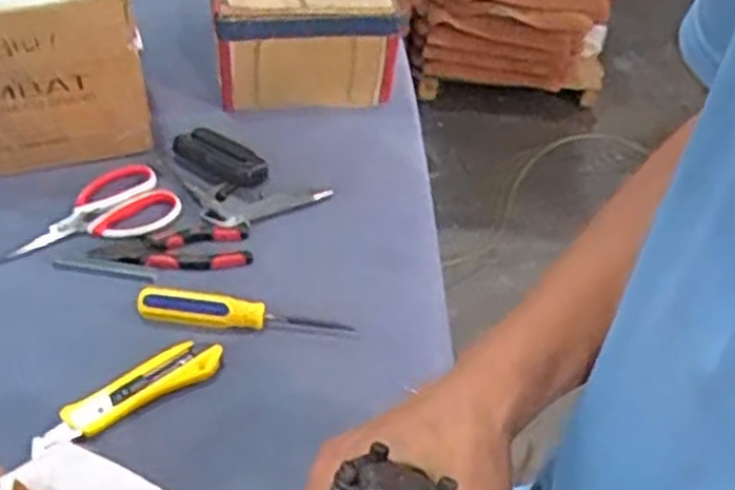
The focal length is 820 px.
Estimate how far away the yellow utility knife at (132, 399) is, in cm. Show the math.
Edge pixels: (31, 443), (222, 347)
Actual size across the view ≈ 17.8 cm
Apparent size = √((222 - 31)² + (443 - 347)²) = 214 px
Depth = focal length · actual size / apparent size = 820 · 17.8 / 214 = 68.2 cm
